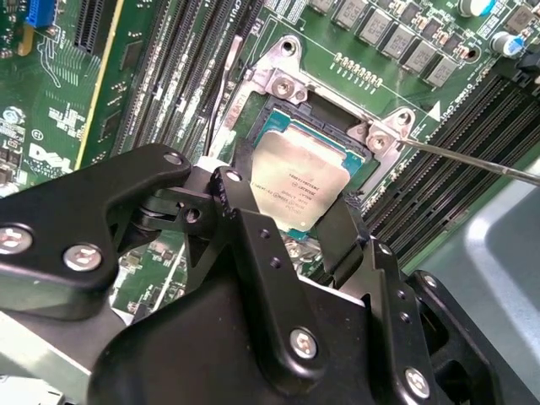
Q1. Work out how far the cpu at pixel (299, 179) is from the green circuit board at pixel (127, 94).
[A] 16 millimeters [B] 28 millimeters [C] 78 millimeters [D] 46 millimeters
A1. C

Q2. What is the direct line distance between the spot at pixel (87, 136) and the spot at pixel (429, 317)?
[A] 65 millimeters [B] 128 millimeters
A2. B

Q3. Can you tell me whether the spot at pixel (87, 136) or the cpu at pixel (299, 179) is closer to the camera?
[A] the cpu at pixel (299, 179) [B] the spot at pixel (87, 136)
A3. B

